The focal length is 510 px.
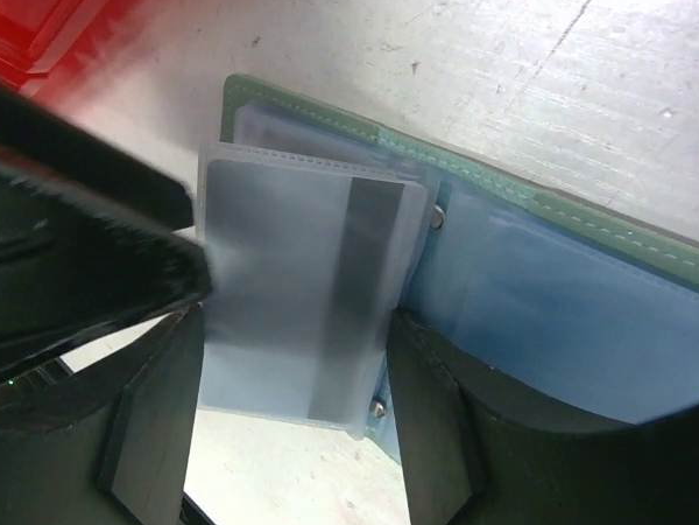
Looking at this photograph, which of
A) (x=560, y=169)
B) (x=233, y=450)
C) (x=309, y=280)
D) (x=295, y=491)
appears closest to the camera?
(x=560, y=169)

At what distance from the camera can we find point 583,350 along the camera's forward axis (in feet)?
0.40

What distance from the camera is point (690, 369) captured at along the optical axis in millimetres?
112

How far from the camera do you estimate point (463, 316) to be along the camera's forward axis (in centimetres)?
13.8

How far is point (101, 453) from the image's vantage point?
6.8 cm

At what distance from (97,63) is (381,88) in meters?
0.14

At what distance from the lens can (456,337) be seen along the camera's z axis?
0.464 ft

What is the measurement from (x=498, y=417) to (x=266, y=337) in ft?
0.29

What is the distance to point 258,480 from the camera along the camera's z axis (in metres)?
0.24

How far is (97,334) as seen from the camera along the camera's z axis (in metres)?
0.10

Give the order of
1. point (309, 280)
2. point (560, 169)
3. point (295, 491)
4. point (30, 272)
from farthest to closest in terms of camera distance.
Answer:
1. point (295, 491)
2. point (309, 280)
3. point (560, 169)
4. point (30, 272)

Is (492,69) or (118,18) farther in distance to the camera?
(118,18)

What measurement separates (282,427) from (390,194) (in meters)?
0.13

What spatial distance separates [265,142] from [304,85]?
0.94 inches

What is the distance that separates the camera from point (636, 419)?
12.1 cm

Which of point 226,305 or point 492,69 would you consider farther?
point 226,305

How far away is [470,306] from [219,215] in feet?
0.23

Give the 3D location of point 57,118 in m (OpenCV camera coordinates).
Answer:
(-0.077, -0.038, 0.127)

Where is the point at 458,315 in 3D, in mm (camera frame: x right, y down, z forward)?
(29, 14, 139)

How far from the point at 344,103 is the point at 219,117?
54 mm

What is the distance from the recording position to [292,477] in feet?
0.72

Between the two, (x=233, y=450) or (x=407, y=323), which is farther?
(x=233, y=450)

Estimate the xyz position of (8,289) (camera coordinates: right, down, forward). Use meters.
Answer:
(-0.067, 0.005, 0.093)
